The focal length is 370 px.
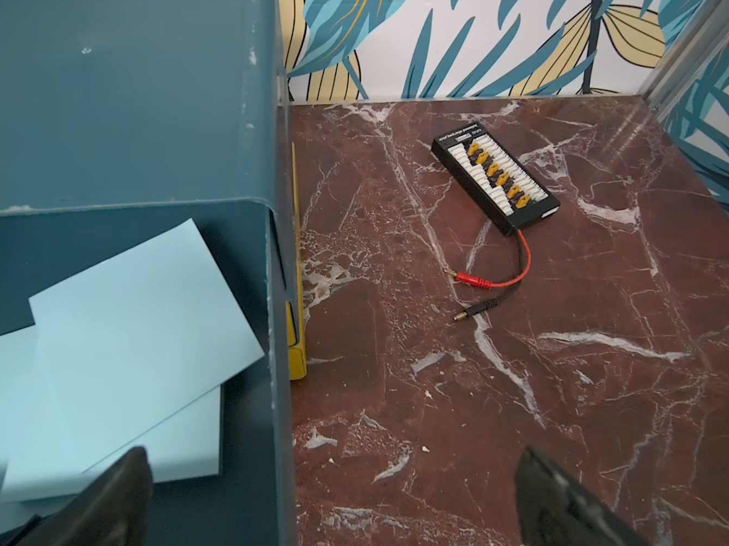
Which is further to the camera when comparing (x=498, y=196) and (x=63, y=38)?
(x=498, y=196)

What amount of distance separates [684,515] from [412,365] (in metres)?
0.215

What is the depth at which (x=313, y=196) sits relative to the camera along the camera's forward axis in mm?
423

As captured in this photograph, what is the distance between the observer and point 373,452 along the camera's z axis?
0.303 meters

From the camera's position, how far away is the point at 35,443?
14.1 centimetres

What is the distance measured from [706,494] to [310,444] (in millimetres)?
302

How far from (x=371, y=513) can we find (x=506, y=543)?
97 mm

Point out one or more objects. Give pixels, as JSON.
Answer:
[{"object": "pulled-out teal drawer", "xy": [280, 397]}]

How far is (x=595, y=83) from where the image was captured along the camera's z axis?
56.2cm

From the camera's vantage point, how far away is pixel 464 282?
0.383 m

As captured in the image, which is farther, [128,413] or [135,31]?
[135,31]

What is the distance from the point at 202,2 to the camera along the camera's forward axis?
195mm

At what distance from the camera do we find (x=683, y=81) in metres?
0.540

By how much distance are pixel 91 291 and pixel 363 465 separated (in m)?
0.226

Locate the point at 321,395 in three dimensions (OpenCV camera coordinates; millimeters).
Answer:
(-39, 98, 320)

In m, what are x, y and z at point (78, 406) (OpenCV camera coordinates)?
(-0.121, 0.052, 0.147)

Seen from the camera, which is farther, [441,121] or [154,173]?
[441,121]

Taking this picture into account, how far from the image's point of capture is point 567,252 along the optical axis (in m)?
0.410
